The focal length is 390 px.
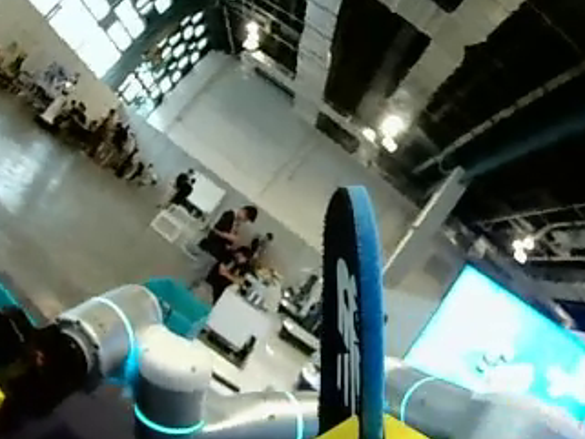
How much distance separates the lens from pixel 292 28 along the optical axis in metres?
7.604

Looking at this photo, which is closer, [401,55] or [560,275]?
[401,55]

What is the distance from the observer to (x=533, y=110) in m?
4.856

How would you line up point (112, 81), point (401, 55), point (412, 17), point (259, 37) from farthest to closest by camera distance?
point (259, 37)
point (112, 81)
point (401, 55)
point (412, 17)

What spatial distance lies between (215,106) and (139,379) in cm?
947.8

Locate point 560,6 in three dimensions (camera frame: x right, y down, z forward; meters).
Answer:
(2.999, -2.787, 3.341)

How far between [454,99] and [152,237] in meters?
5.731

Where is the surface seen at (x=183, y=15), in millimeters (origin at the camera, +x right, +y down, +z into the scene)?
(-2973, -5100, 8487)

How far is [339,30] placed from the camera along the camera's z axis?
22.066 ft

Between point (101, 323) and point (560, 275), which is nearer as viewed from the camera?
point (101, 323)

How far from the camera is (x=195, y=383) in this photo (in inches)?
16.67

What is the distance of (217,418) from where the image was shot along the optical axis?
17.37 inches

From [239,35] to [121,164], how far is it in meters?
4.393

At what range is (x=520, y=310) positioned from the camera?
1.639m

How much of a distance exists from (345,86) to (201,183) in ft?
11.919

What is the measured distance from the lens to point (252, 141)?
9109 mm

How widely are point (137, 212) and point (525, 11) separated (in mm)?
7024

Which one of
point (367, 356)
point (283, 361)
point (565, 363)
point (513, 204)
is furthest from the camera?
point (513, 204)

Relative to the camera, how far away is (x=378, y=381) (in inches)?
3.59

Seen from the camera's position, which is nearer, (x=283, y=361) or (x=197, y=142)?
(x=283, y=361)

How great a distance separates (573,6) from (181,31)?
844.2 cm

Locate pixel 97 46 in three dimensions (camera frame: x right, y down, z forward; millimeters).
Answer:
(-4455, -3832, 7113)

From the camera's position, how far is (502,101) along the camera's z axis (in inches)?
206.13
